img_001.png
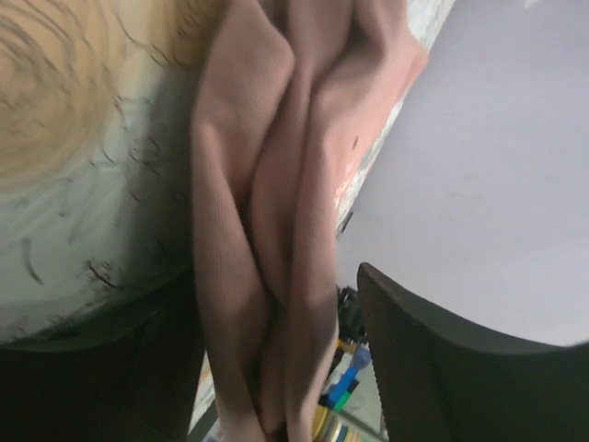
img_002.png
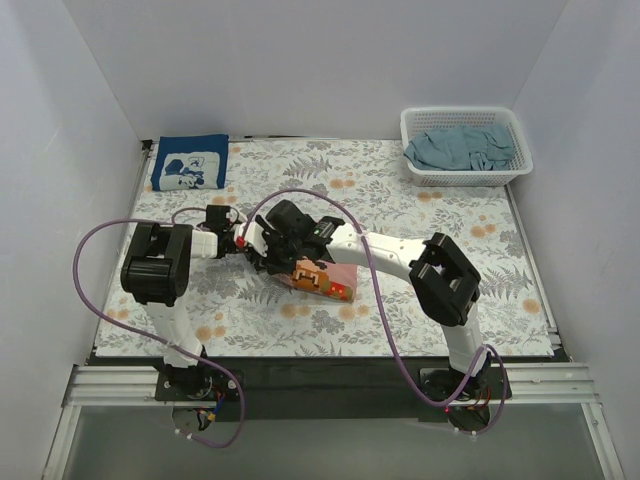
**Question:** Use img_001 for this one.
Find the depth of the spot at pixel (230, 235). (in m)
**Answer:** 0.092

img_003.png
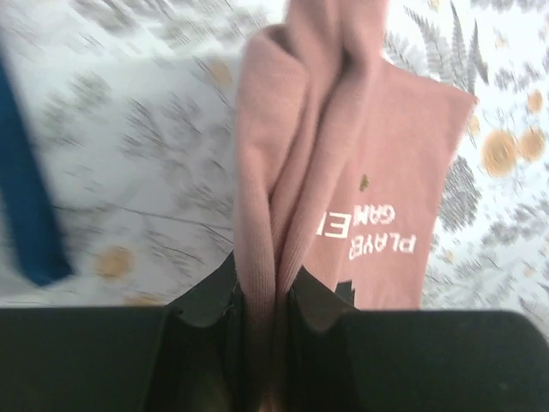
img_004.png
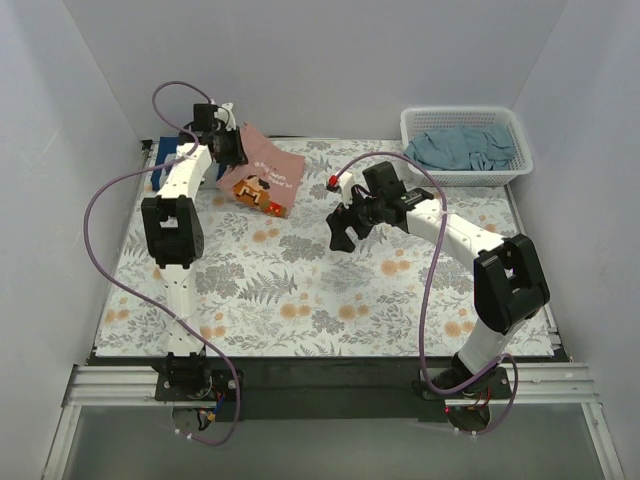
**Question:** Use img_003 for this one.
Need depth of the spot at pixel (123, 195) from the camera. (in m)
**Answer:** 0.202

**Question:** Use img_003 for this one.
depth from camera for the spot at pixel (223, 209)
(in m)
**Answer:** 0.222

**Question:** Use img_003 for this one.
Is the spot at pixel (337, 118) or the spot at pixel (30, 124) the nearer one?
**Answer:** spot at pixel (337, 118)

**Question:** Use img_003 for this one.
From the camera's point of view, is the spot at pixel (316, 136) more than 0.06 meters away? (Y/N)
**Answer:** Y

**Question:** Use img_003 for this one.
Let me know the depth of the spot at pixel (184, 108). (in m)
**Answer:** 0.205

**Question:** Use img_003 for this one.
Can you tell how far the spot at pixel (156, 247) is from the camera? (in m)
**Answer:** 0.212

